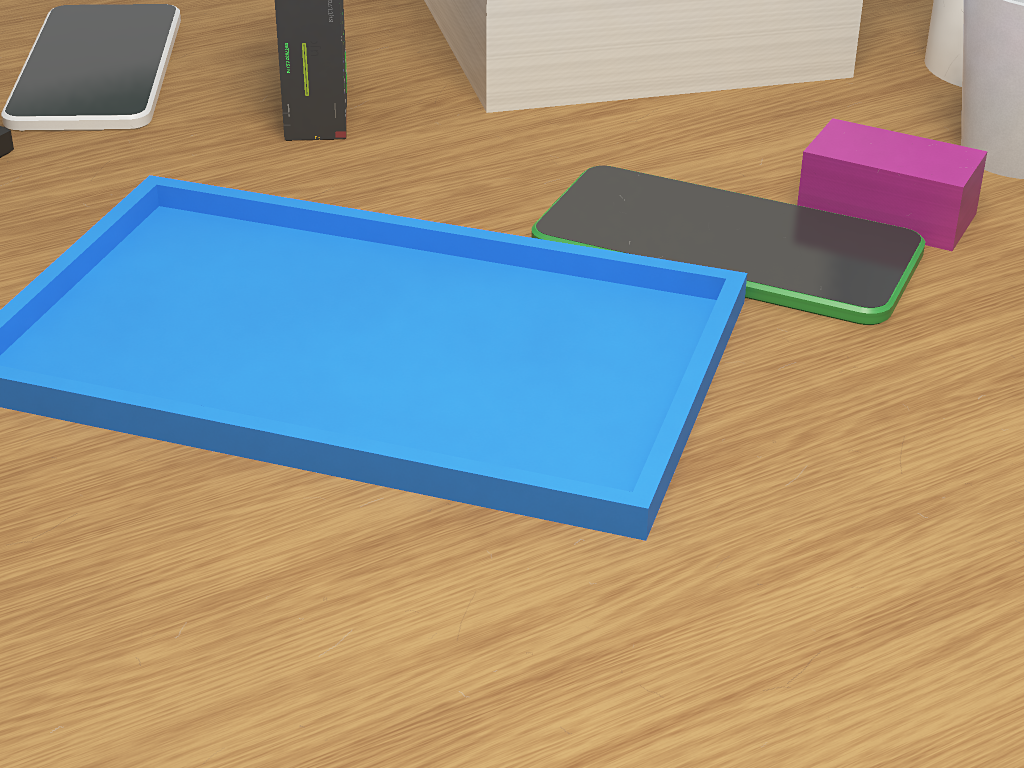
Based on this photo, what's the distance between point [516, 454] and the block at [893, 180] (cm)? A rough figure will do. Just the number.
24

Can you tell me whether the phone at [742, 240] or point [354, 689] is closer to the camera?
point [354, 689]

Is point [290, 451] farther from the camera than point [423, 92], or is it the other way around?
point [423, 92]

